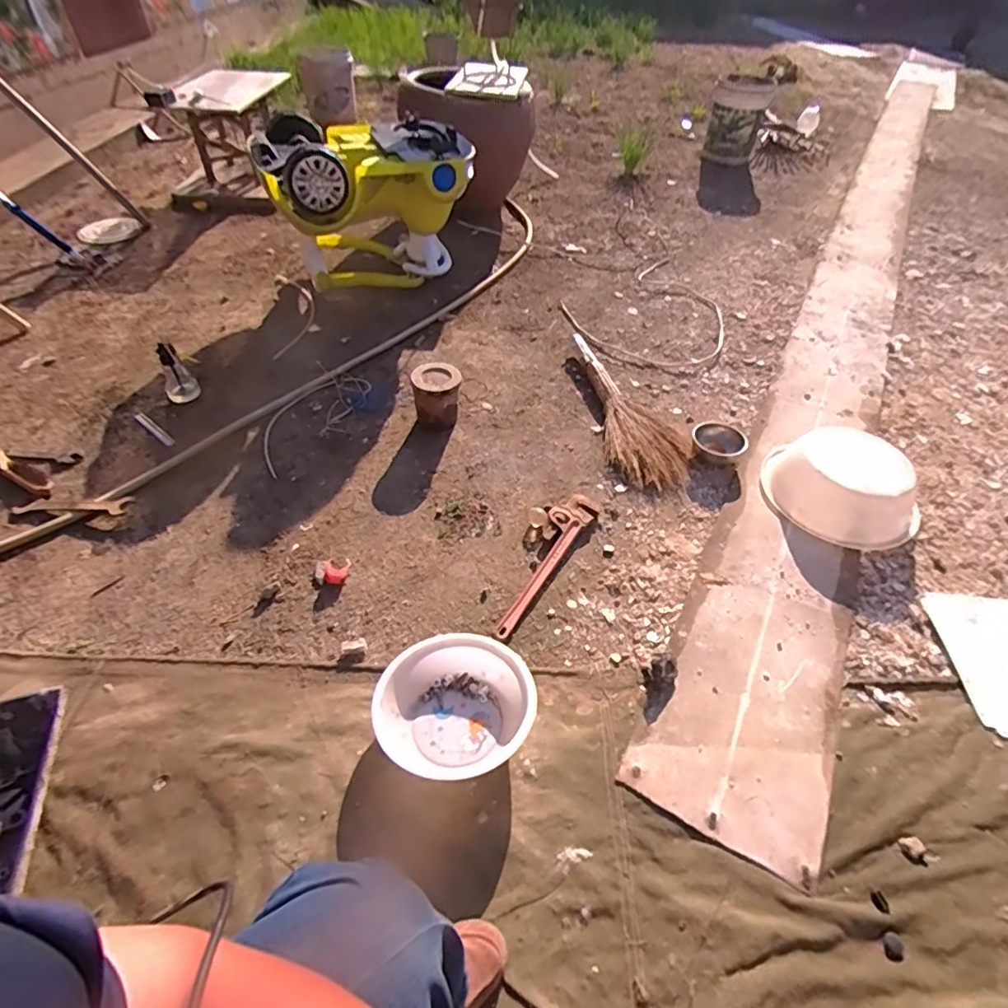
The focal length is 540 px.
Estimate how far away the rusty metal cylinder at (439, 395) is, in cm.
146.2
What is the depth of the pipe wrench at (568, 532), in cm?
117.9
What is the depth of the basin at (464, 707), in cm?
91.2
